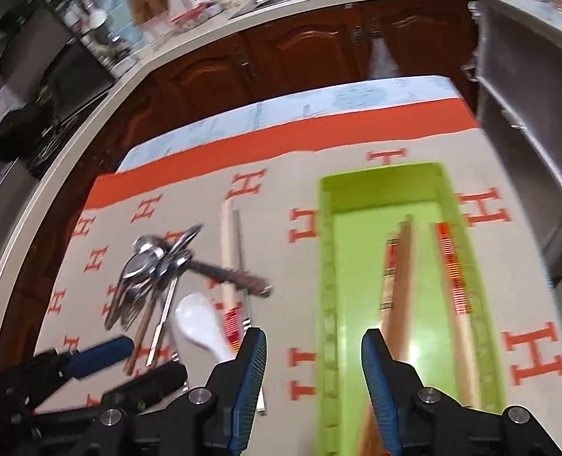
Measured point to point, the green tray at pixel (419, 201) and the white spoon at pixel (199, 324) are 25cm apart.
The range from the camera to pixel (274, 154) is 41cm.
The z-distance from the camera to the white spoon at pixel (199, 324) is 27cm.
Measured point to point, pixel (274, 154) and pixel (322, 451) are 35cm apart.
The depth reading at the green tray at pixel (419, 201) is 28cm.
